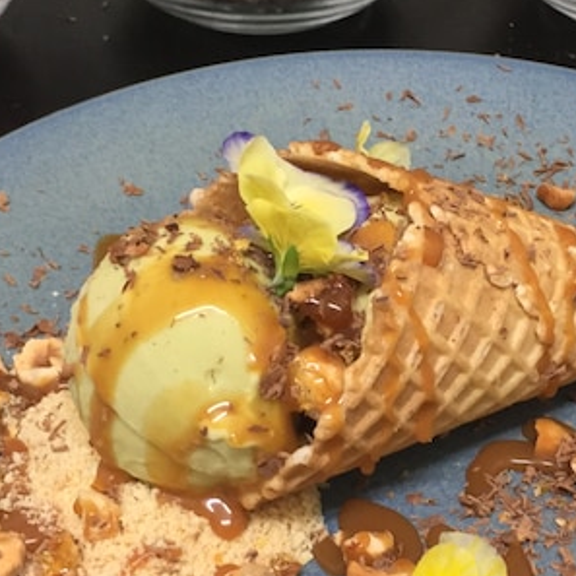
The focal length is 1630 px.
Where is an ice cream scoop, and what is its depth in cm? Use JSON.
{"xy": [179, 357], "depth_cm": 34.1}
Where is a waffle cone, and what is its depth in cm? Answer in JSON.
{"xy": [493, 319], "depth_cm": 35.3}
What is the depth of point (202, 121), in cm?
41.6
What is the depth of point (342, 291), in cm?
35.0
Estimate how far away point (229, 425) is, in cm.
33.6
